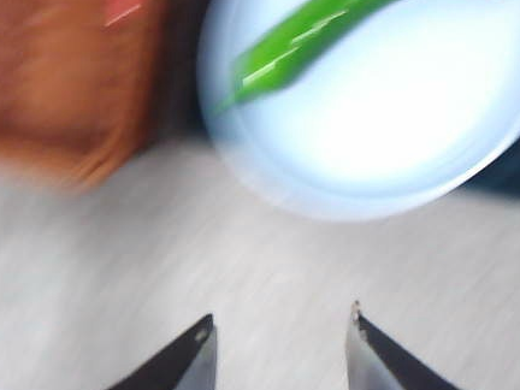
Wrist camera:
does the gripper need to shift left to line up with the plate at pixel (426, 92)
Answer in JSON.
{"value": false}
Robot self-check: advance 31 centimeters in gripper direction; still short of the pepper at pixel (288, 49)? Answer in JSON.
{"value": false}
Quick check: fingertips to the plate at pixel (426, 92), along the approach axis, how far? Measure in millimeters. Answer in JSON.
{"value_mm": 209}
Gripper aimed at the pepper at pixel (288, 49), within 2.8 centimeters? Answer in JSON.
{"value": false}
